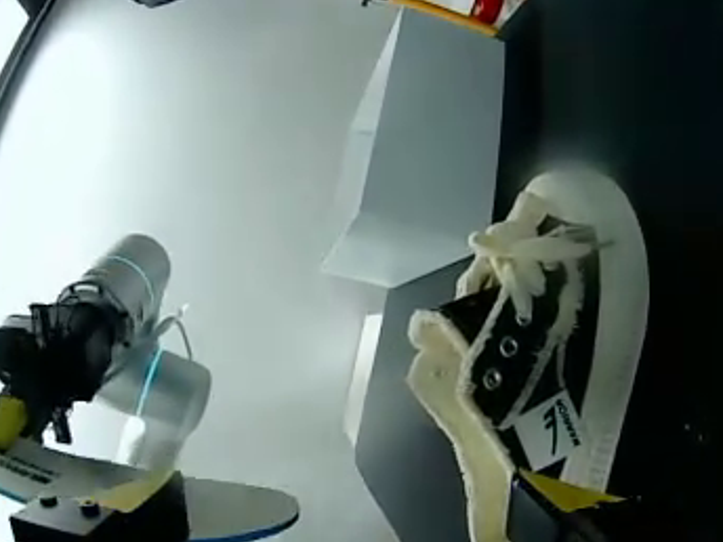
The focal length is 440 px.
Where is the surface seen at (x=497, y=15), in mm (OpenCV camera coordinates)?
(658, -1271, 1843)

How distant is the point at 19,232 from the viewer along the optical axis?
1440 mm

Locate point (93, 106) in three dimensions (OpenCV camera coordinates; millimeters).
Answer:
(-1119, -738, 1543)

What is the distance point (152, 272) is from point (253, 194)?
1167mm

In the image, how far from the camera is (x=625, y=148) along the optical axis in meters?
0.26

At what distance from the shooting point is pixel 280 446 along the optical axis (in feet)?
5.17

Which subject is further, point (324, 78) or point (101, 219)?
point (324, 78)

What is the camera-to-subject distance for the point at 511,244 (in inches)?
9.27

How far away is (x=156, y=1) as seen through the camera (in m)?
1.21

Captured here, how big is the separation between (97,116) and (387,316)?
1555 millimetres

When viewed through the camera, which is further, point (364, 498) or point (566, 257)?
point (364, 498)

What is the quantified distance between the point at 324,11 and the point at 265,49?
0.33 m

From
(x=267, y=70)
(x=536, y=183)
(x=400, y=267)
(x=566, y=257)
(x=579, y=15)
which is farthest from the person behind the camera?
(x=267, y=70)

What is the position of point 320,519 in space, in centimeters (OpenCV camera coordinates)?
(-16.4, 99.8, 157.8)

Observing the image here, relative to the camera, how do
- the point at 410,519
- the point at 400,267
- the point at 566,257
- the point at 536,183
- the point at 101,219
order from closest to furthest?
the point at 566,257 < the point at 536,183 < the point at 410,519 < the point at 400,267 < the point at 101,219

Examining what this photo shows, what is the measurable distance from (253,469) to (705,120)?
171.2 cm

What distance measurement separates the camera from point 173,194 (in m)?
1.57

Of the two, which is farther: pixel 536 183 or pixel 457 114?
pixel 457 114

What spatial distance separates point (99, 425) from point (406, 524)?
1.46m

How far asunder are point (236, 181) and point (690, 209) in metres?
1.60

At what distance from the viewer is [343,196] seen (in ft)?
2.68

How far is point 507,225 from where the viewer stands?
0.24 metres

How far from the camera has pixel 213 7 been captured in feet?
5.42
